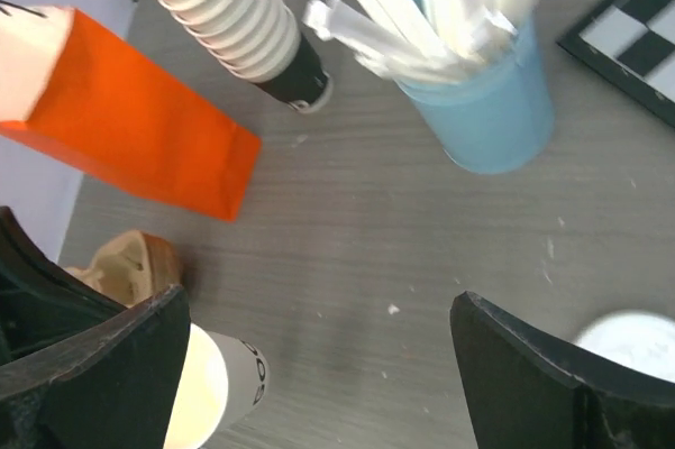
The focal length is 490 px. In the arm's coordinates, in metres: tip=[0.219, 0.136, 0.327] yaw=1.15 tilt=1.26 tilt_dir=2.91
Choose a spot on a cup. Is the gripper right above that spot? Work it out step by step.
Cup: at (487, 113)
Where the gripper would land: (509, 368)
Offset right in the picture ≈ 0.026 m (measured parallel to the ground, though from here the point appears left of the landing spot)
Offset up in the picture ≈ 0.178 m
Picture right, in the arm's axes = (cos(yaw), sin(yaw)) = (cos(1.15), sin(1.15)) = (0.408, 0.913)
Picture up, in the arm's axes = (-sin(yaw), cos(yaw)) = (-0.913, 0.408)
Move = offset right × picture right + offset up × picture up = 0.026 × (0.408, 0.913) + 0.178 × (-0.913, 0.408) = (-0.152, 0.096) m
New position = tip + move = (0.219, 0.136) + (-0.152, 0.096) = (0.067, 0.232) m
Length of the move = √((-0.152)² + 0.096²) = 0.180 m
Lined up (within 0.02 m)? 0.180 ≥ 0.02, so no
